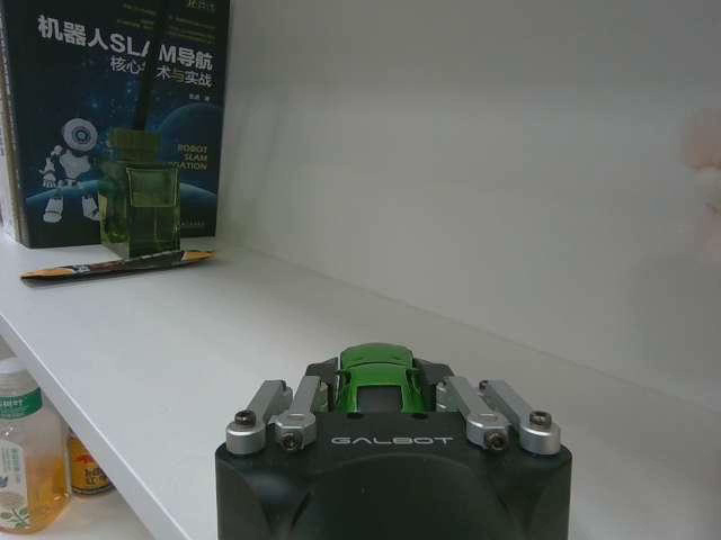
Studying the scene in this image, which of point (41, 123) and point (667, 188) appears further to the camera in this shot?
point (41, 123)

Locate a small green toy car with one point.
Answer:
(381,377)

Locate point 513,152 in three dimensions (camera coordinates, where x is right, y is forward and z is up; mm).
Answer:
(102, 284, 79)

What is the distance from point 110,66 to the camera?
0.409m

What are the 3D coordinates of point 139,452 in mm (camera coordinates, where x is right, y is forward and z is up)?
(-81, 164, -67)

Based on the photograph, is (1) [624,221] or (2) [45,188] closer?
(1) [624,221]

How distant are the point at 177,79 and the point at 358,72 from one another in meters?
0.209

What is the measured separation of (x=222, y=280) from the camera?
0.366 m

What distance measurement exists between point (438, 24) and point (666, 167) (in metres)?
0.173

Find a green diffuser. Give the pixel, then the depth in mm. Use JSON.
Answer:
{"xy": [142, 207], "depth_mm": 386}

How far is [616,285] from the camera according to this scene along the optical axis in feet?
0.843

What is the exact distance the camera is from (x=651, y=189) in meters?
0.238

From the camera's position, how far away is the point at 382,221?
364 mm

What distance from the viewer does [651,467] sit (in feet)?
0.602

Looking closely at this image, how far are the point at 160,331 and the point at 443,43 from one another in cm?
26.5

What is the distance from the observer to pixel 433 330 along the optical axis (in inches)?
12.16

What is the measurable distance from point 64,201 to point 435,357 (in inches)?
14.84

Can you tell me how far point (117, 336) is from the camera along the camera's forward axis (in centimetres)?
24.9

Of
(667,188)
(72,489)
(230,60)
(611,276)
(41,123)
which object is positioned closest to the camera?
(667,188)
